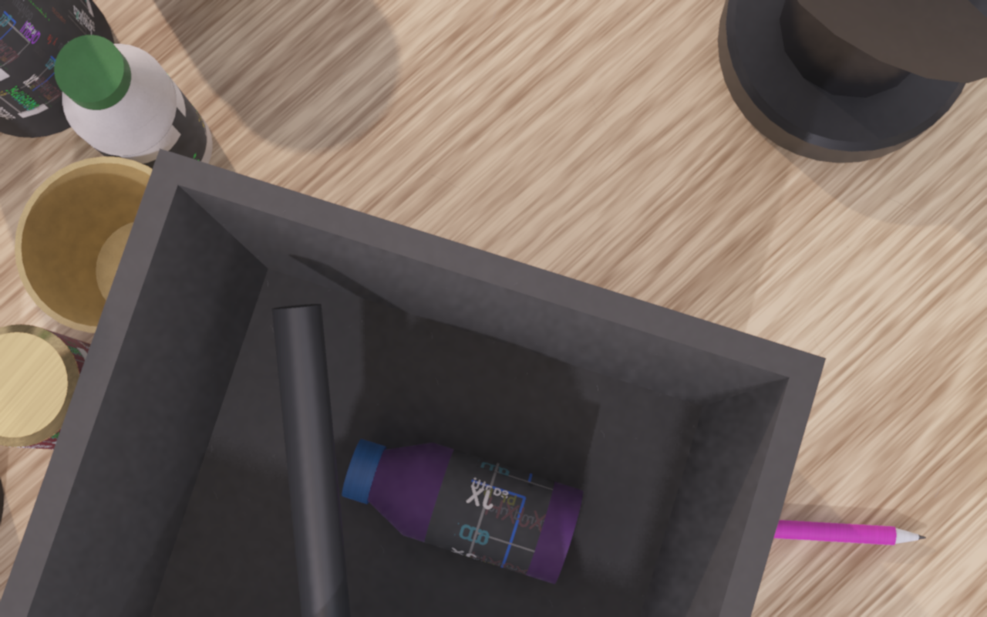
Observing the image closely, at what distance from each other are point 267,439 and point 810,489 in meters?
0.28

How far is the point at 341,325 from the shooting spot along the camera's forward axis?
0.75m

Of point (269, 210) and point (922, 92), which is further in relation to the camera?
point (922, 92)

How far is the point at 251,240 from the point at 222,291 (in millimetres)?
35

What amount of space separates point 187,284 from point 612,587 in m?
0.28

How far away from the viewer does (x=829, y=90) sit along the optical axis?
72.5 centimetres

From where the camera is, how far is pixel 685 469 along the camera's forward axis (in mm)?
731

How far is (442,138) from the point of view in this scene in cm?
76.1

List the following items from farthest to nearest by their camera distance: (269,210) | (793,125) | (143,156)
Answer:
(793,125), (143,156), (269,210)

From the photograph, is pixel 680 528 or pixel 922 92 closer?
pixel 680 528

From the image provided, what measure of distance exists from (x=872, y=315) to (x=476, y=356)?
0.686ft

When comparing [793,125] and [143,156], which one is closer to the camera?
[143,156]

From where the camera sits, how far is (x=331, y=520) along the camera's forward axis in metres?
0.63

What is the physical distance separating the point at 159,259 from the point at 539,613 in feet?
0.97

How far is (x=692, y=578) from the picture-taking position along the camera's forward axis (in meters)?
0.60

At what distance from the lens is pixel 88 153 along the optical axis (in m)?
0.76

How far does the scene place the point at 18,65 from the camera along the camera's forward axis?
0.66 m

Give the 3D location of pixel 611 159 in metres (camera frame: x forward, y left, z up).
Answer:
(0.760, -0.062, 0.079)

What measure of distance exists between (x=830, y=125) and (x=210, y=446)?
35.8cm

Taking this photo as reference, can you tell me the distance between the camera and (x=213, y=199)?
54.4cm

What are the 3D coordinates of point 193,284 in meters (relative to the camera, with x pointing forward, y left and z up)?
(0.605, 0.127, 0.010)

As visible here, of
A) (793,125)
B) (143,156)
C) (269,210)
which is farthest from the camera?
(793,125)

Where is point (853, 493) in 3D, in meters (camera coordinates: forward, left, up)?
(0.739, -0.186, -0.096)
